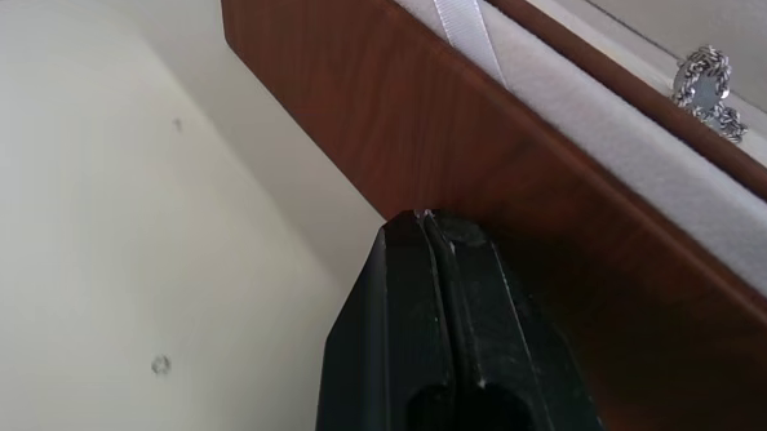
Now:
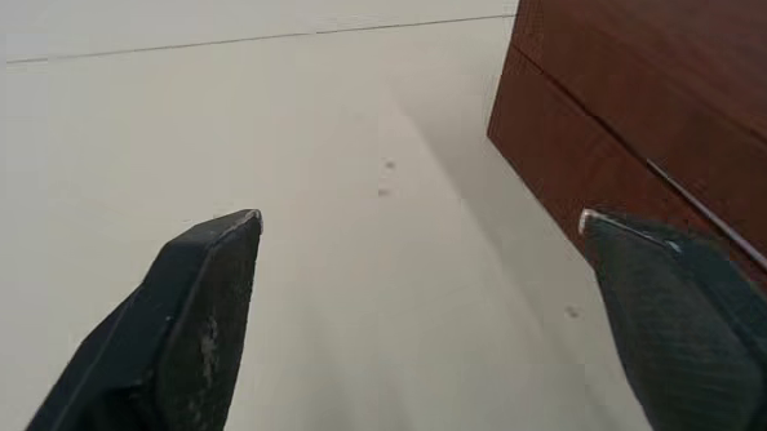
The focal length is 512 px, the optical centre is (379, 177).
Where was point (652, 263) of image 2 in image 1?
on the gripper
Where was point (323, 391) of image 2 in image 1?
out of view
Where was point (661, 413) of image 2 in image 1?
on the gripper
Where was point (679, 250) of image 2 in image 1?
on the gripper
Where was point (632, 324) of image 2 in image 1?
on the gripper
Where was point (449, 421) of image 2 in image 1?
out of view
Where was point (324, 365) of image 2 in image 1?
out of view
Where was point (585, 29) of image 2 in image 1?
out of view
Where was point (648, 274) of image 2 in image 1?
on the gripper
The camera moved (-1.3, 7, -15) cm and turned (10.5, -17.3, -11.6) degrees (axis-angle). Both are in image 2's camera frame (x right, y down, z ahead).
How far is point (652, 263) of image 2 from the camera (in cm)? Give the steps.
In image 1: it moves with the camera, so can't triangulate
Depth ~ 7.5 cm
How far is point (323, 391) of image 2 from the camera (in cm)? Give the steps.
In image 1: out of view, so can't triangulate
Depth ~ 14.9 cm
